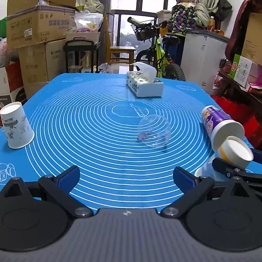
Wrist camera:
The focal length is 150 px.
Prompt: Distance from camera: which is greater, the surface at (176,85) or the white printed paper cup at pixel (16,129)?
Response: the surface at (176,85)

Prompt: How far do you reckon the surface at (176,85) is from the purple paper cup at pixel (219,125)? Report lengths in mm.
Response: 411 mm

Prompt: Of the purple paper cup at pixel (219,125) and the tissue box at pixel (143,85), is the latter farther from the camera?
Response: yep

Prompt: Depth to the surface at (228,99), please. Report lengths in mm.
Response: 1095 mm

